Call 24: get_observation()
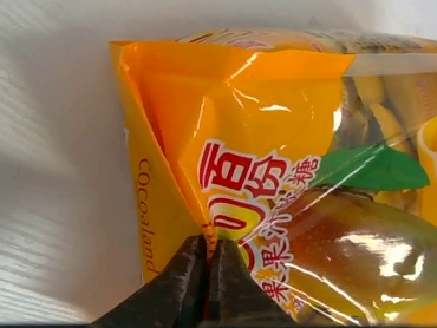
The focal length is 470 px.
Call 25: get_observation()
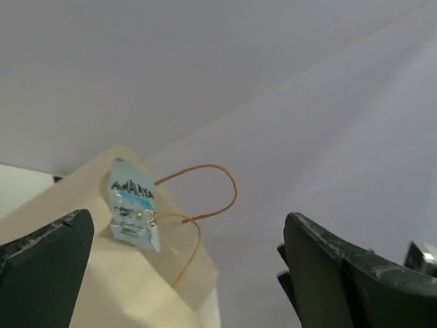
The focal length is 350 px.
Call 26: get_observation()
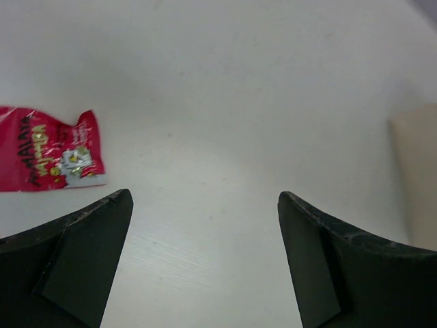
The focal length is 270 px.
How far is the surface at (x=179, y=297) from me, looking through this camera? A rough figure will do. Approximately 13 inches.
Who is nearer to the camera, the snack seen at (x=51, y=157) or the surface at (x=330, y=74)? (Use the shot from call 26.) The snack seen at (x=51, y=157).
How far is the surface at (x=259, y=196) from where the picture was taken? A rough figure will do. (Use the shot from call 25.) Approximately 30 inches.
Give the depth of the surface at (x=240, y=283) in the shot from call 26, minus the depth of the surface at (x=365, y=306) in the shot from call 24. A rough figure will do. 8 inches.
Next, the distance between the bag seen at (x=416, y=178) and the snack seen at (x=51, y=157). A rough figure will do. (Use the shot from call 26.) Approximately 22 inches.
